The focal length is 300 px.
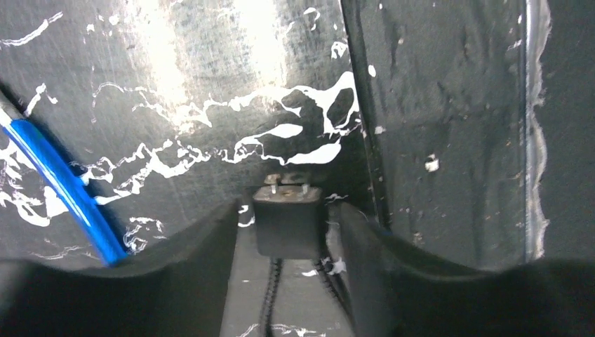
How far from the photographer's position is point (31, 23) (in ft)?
0.490

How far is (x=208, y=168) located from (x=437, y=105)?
4.48 inches

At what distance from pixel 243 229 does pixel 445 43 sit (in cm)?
13.1

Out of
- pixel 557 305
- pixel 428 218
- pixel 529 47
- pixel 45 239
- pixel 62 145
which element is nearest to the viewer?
pixel 557 305

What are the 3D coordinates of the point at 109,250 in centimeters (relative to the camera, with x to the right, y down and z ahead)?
(-10.9, 4.7, 17.9)

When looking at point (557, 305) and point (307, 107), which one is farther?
point (307, 107)

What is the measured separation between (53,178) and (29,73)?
0.185 feet

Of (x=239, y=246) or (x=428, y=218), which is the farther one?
(x=239, y=246)

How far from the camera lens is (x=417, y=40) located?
0.125 metres

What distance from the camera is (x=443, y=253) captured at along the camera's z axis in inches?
6.03

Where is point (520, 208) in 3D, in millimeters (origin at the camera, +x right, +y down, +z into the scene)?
(106, 17, 139)

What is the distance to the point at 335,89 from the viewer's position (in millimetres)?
136

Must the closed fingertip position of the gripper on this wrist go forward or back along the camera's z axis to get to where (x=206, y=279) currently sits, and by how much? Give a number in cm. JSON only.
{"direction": "back", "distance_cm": 5.3}

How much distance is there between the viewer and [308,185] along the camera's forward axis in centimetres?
15.1

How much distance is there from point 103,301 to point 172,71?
0.400 feet

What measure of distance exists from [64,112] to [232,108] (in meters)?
0.096

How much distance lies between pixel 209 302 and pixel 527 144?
0.473ft

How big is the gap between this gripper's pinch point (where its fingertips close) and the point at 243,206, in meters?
0.027

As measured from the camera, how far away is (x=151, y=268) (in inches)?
2.65

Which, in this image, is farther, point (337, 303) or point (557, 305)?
point (337, 303)

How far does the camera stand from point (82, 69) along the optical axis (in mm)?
152

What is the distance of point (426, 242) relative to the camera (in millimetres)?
153

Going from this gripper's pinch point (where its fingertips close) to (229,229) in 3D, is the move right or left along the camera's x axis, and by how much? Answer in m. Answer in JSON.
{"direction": "left", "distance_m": 0.024}

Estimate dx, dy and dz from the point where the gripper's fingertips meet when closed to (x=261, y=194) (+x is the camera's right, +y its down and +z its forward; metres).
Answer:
(-0.013, -0.006, 0.001)

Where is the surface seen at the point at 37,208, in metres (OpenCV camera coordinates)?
(-0.159, 0.023, 0.187)

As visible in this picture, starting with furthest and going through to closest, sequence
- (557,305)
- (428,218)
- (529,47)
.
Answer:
(428,218)
(529,47)
(557,305)

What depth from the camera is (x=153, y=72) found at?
0.147m
